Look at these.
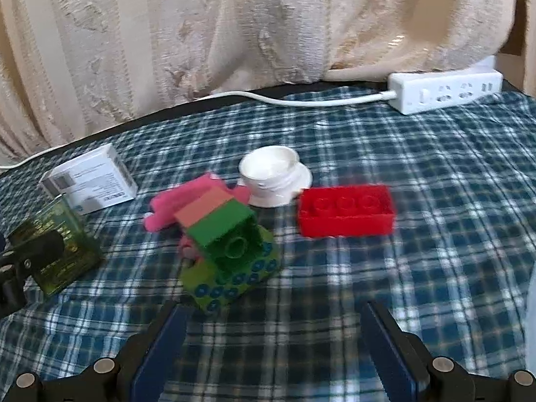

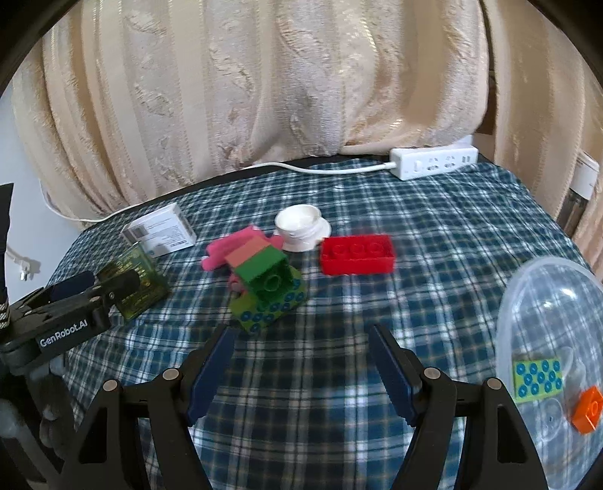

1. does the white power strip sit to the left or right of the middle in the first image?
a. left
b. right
b
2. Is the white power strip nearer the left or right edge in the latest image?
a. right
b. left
a
